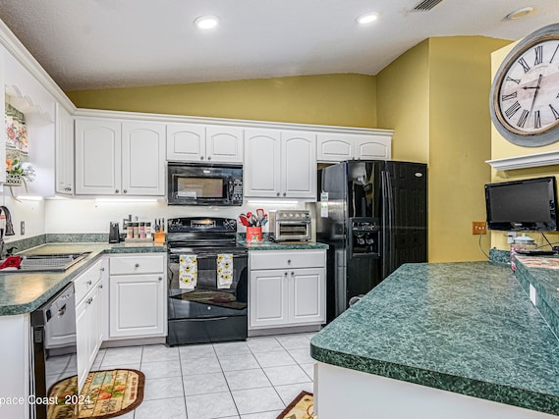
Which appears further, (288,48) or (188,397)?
(288,48)

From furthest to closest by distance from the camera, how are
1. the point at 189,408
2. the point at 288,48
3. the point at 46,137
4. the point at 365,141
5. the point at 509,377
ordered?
1. the point at 365,141
2. the point at 288,48
3. the point at 46,137
4. the point at 189,408
5. the point at 509,377

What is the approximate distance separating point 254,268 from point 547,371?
2.75m

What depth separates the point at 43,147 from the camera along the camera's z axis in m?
2.85

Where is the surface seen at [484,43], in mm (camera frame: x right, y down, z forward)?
(2128, -1724, 3962)

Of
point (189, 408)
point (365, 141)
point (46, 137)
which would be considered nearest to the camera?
point (189, 408)

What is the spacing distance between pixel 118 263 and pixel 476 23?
392cm

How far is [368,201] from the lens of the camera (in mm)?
3546

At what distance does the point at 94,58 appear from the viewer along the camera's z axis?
9.70ft

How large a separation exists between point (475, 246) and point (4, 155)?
405 cm

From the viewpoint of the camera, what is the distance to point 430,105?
3781 mm

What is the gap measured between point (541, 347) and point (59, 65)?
3.54m

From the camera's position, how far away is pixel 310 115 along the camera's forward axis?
4.42 m

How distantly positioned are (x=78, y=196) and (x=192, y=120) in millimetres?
1288

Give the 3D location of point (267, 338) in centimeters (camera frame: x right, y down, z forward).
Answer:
(-11, 122, 353)

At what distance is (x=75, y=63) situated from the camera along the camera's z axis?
3.00 meters

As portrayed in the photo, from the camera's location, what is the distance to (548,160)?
86.0 inches

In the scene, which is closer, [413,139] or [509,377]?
[509,377]

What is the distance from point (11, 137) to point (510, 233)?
11.3 ft

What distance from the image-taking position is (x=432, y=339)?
106 cm

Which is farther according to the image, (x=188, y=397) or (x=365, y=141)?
(x=365, y=141)

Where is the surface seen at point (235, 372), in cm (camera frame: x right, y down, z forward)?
(-33, 122, 278)

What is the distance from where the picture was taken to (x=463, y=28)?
366cm
